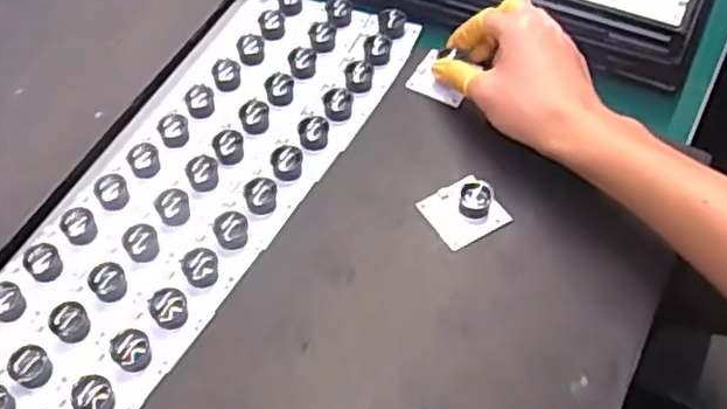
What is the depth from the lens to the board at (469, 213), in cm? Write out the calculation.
Opposite edges: (432, 229), (494, 194)
Physical size across the view ≈ 4.7 cm
Apparent size = √((494 − 432)² + (229 − 194)²) = 71 px
Focal length ≈ 720 px
Depth = focal length × physical size ÷ apparent size = 720 × 4.7 ÷ 71 = 47.7 cm
